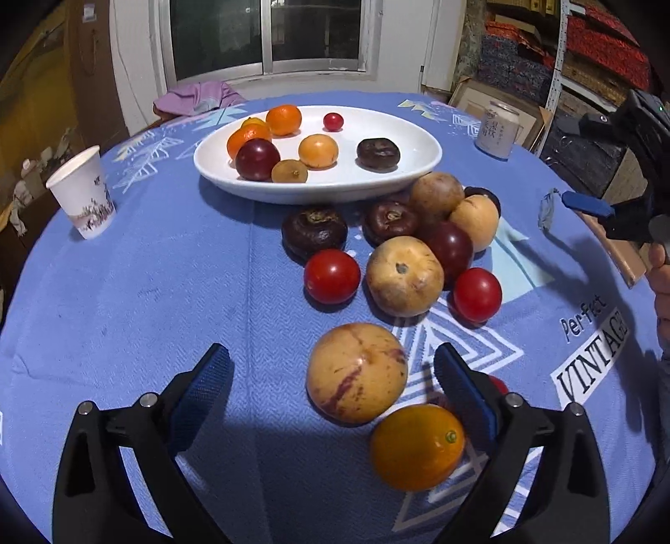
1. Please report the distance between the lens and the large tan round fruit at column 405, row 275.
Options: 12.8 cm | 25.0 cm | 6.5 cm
12.8 cm
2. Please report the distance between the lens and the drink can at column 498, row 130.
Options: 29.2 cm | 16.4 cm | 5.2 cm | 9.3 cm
29.2 cm
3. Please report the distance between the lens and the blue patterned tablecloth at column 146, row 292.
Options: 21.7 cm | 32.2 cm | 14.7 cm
14.7 cm
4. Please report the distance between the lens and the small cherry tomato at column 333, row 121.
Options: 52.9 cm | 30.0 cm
30.0 cm
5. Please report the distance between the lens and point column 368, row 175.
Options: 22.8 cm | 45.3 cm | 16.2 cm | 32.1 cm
22.8 cm
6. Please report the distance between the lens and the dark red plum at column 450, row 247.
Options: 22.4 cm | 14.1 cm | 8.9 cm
14.1 cm
